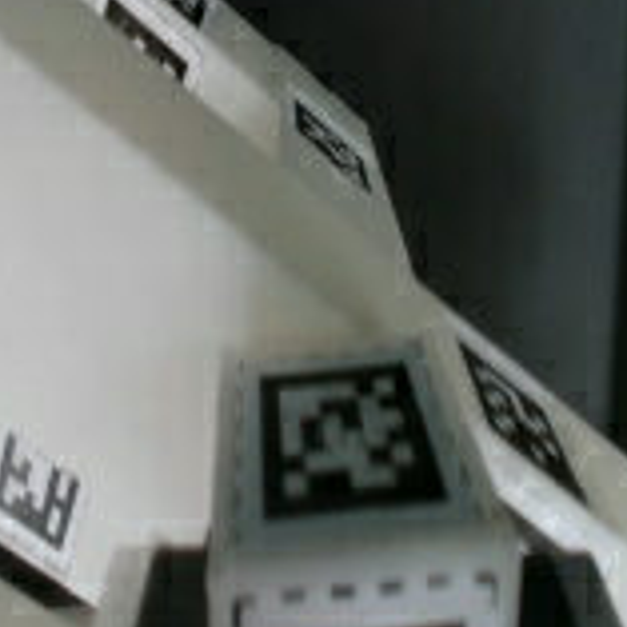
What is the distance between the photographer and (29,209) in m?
0.089

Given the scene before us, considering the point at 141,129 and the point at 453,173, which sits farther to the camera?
the point at 453,173

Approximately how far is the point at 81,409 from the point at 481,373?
0.064m

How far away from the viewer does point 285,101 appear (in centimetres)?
15.3

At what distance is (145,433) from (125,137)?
25mm

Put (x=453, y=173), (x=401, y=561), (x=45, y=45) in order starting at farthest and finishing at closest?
(x=453, y=173)
(x=45, y=45)
(x=401, y=561)

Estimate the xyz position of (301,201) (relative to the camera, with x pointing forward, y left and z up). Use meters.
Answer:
(0.108, 0.002, 0.011)

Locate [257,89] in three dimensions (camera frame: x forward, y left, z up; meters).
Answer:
(0.150, 0.013, 0.030)

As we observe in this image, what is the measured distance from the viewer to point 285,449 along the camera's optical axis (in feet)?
0.232

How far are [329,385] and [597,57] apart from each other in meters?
0.143

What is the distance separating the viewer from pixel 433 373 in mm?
83

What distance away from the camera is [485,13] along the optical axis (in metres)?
0.183

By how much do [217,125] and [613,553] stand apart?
0.241 ft

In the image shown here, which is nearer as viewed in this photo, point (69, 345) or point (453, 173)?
point (69, 345)

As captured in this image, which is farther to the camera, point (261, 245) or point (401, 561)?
point (261, 245)

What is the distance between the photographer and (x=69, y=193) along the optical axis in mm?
88

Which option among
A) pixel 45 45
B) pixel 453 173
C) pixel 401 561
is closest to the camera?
pixel 401 561

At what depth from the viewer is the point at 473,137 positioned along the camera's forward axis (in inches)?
7.51

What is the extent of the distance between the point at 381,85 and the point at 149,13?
0.071 m

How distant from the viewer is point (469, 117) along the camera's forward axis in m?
0.189

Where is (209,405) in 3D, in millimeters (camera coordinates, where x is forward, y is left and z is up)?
(96, 16, -8)

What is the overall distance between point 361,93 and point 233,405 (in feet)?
0.397

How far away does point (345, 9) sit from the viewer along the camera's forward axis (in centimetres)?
18.0
